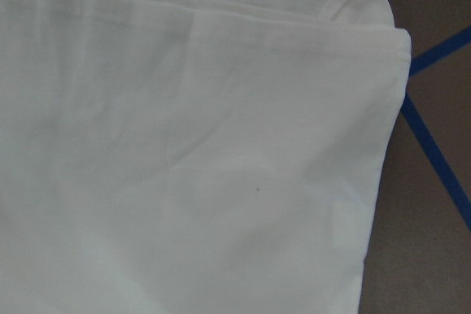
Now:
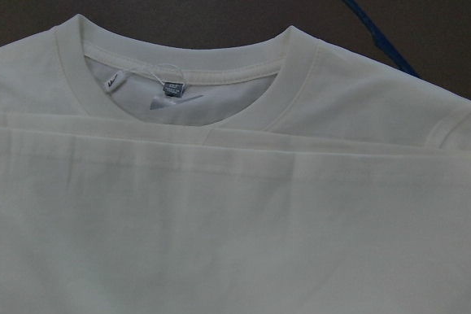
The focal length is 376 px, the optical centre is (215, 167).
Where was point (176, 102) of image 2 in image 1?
out of view
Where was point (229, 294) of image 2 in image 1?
[117, 139]
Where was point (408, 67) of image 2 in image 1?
out of view
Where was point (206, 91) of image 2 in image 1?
out of view
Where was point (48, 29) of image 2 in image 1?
out of view
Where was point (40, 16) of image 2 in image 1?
out of view
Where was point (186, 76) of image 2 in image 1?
out of view
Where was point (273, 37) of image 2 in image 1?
out of view
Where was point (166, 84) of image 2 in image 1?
out of view
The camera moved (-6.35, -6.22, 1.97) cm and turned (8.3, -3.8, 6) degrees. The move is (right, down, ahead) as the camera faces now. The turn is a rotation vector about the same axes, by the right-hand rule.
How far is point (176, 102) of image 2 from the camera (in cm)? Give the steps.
Match in image 1: out of view, so can't triangulate
Depth by eye ≈ 28.6 cm
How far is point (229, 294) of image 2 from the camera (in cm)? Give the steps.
Match in image 1: (117, 139)
Lens distortion: small
With the camera's turn undone = (117, 139) rotated by (-8.3, 3.8, -6) degrees = (144, 202)
Parallax in y = 202 - 294 = -92 px
Pixels from centre = 202 - 167 = 35 px
Depth = (focal length × move down - pixels from centre × move ahead) / parallax = (376 × (-6.22) - 35 × 1.97) / (-92) = (-2338.72 - 68.95) / (-92) = -2407.67 / (-92) = 26.2 cm
